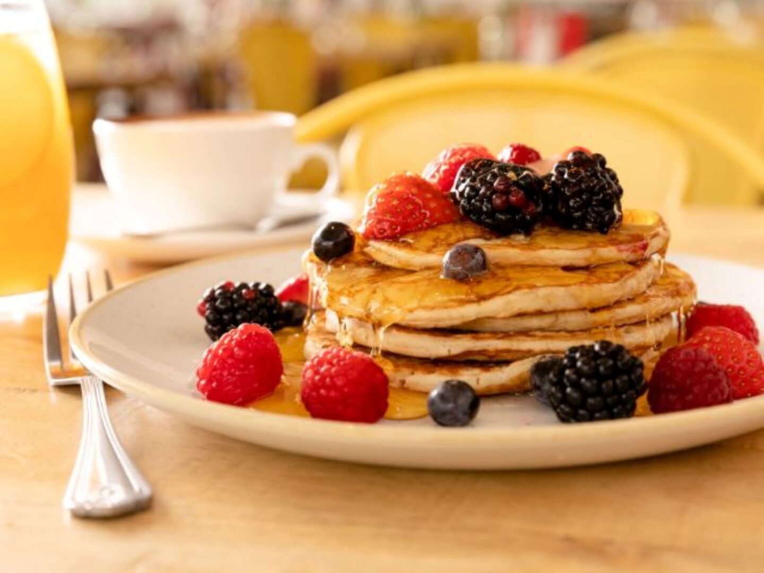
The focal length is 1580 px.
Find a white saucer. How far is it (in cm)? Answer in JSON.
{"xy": [187, 244], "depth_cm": 70.9}
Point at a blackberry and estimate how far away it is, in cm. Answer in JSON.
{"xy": [595, 383], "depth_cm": 46.4}
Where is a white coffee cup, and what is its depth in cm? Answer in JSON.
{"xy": [203, 168], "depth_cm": 76.5}
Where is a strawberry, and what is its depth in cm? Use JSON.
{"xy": [404, 208], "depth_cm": 53.9}
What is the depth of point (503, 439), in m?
0.42
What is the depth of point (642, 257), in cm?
54.4
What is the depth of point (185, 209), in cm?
77.4
